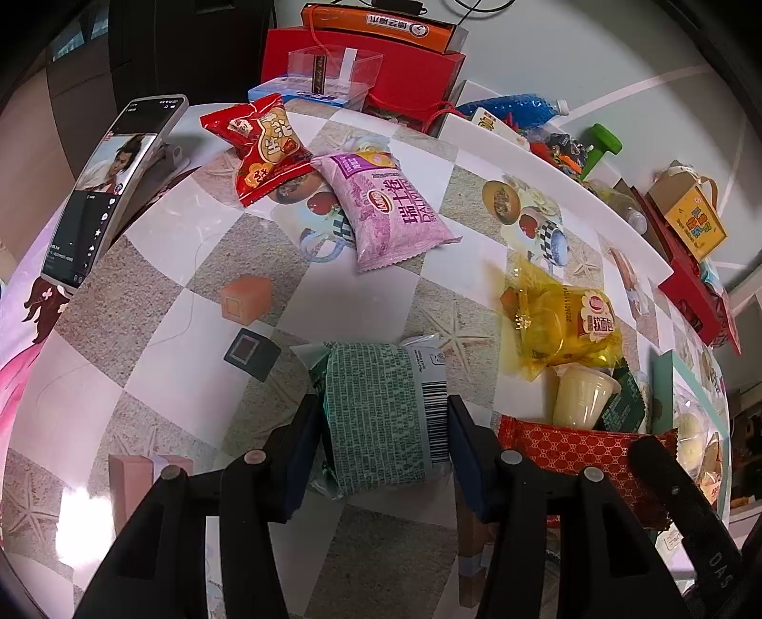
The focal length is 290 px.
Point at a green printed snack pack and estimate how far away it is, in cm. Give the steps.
Location: (381, 409)
Edge pixels: (326, 420), (446, 397)
Span in the image = sqrt((446 - 326)^2 + (420 - 397)^2) = 122 px
Physical span: about 4.8 cm
Distance = focal length * physical span / span in the image = 290 * 4.8 / 122 = 11.4 cm
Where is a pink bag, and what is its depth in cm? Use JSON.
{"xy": [385, 210], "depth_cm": 15.0}
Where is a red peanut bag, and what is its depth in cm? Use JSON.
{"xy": [267, 147], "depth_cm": 15.4}
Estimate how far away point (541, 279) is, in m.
0.151
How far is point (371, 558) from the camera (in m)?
0.102
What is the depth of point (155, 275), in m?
0.129
